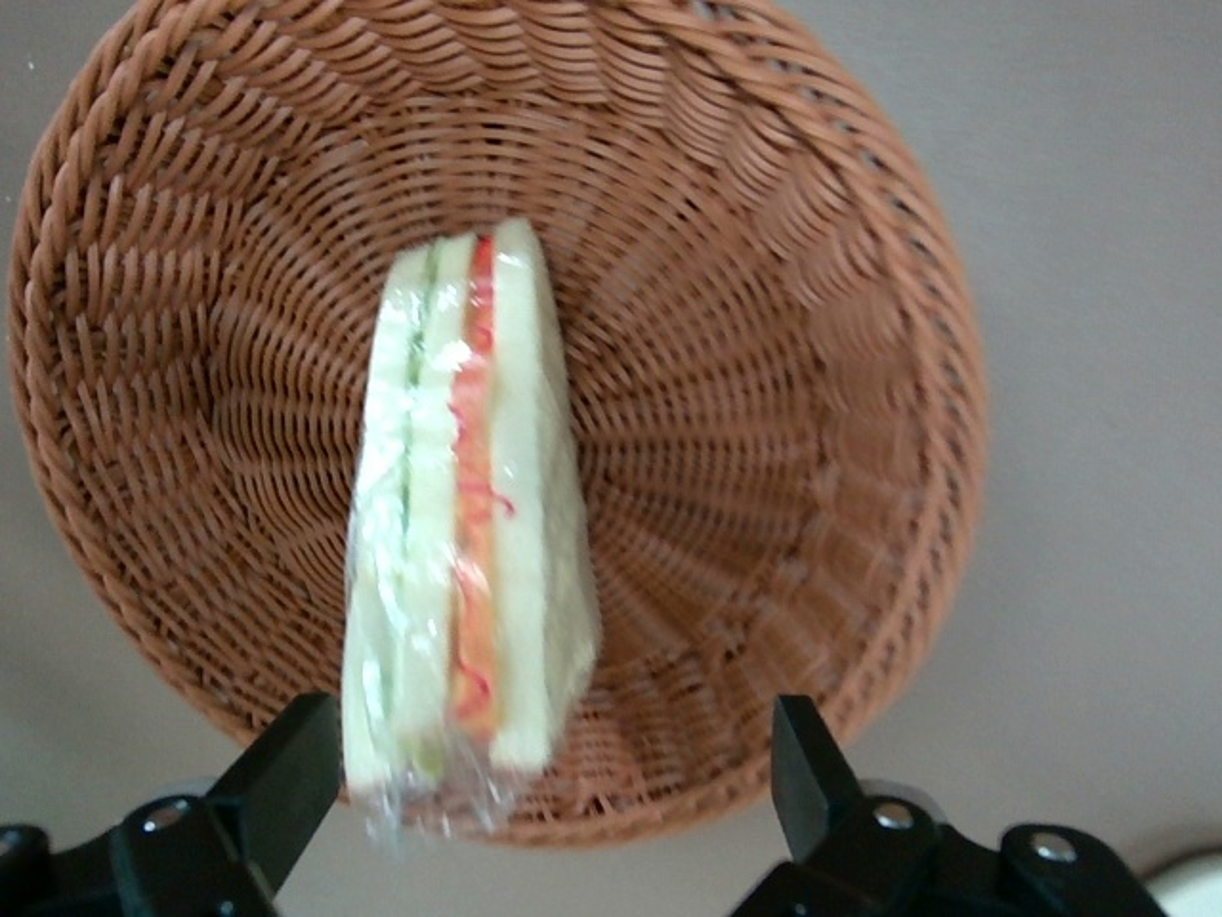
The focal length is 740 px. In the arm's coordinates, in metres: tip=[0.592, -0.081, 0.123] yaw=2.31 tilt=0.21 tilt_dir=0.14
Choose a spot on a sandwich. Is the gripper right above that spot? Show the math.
Sandwich: at (470, 556)
Spot straight below the gripper: (586, 618)
Error right in the image ≈ -0.025 m
Error up in the image ≈ 0.024 m
Image right, in the arm's axes = (cos(yaw), sin(yaw)) = (cos(2.31), sin(2.31)) = (-0.674, 0.739)
Image up, in the arm's axes = (-sin(yaw), cos(yaw)) = (-0.739, -0.674)
Move = error right · image right + error up · image up = -0.025 · (-0.674, 0.739) + 0.024 · (-0.739, -0.674) = (-0.001, -0.035) m
Target = tip + move = (0.592, -0.081) + (-0.001, -0.035) = (0.591, -0.116) m
Length of the move = √((-0.001)² + (-0.035)²) = 0.035 m
Lined up (within 0.02 m)? 0.035 ≥ 0.02, so no
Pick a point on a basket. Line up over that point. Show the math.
Basket: at (783, 363)
Spot straight below the gripper: (586, 618)
Error right in the image ≈ 0.056 m
Error up in the image ≈ 0.054 m
Image right, in the arm's axes = (cos(yaw), sin(yaw)) = (cos(2.31), sin(2.31)) = (-0.674, 0.739)
Image up, in the arm's axes = (-sin(yaw), cos(yaw)) = (-0.739, -0.674)
Move = error right · image right + error up · image up = 0.056 · (-0.674, 0.739) + 0.054 · (-0.739, -0.674) = (-0.078, 0.005) m
Target = tip + move = (0.592, -0.081) + (-0.078, 0.005) = (0.514, -0.076) m
Length of the move = √((-0.078)² + 0.005²) = 0.078 m
Lined up already (within 0.02 m)? 0.078 ≥ 0.02, so no
